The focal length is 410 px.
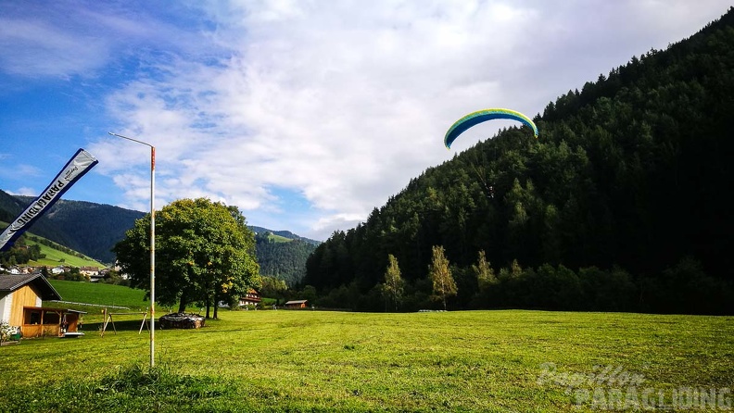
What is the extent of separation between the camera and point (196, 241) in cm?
4144

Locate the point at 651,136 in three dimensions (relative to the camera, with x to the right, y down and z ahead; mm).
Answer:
(54688, -13471, 79688)

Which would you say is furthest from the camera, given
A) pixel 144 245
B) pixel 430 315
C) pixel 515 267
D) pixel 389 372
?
pixel 515 267

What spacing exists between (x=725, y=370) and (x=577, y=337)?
10.2 metres

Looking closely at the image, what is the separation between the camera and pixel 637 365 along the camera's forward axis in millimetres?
14883

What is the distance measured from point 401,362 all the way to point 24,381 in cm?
1396

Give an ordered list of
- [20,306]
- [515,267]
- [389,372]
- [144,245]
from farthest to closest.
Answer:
[515,267]
[144,245]
[20,306]
[389,372]

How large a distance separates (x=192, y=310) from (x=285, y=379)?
72.6 meters

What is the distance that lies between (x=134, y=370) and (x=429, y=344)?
15.2m

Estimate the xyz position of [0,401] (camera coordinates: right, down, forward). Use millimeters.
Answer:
(-10212, 5435, 11531)

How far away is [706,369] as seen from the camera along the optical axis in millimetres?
13672

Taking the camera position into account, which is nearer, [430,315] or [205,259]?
[205,259]

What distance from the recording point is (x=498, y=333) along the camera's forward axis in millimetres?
27156

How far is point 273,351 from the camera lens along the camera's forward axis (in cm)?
2208

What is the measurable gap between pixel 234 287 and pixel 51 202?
3568 centimetres

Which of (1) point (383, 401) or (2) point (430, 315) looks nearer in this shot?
(1) point (383, 401)

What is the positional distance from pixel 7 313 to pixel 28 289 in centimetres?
336

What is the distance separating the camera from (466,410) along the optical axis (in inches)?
390

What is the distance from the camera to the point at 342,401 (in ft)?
35.9

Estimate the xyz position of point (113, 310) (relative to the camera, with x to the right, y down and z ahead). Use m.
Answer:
(-43.17, 17.76, 70.50)

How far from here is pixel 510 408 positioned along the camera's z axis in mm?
10172

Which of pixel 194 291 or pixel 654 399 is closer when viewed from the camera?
pixel 654 399

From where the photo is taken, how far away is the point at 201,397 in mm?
11227
